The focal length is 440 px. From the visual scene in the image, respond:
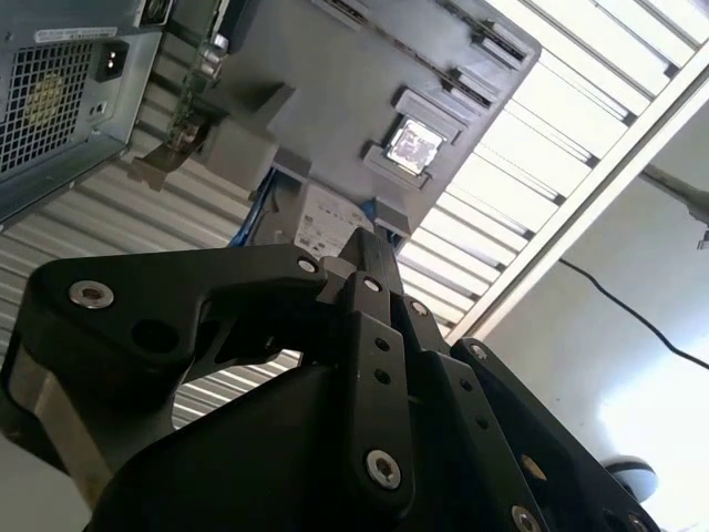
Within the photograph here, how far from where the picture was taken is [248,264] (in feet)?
0.325

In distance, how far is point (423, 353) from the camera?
100 millimetres

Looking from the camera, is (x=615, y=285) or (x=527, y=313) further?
(x=527, y=313)

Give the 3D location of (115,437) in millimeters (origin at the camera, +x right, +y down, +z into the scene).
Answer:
(-35, 25, 64)

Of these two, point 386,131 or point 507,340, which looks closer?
point 386,131

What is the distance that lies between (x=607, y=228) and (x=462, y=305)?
948 millimetres

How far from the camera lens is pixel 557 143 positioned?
0.352 m

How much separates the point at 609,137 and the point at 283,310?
348 mm

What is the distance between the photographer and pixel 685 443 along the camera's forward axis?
1755 mm

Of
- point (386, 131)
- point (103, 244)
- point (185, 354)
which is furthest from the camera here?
point (103, 244)

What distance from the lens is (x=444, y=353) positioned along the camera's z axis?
0.354 ft

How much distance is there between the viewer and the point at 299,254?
0.114 metres

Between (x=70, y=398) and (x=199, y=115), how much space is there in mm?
284

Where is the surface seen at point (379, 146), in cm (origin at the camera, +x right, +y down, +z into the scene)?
(2.0, -9.2, 34.0)

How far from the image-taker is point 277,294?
0.100 m

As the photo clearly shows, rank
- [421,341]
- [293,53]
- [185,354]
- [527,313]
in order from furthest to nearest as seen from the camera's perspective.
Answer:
[527,313]
[293,53]
[421,341]
[185,354]

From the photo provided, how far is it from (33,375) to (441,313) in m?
0.398

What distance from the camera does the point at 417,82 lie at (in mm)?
319

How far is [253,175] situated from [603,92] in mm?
281

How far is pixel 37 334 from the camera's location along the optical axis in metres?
0.066

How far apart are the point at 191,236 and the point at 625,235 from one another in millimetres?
1187

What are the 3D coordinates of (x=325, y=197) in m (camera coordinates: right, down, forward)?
(-0.022, -0.052, 0.340)
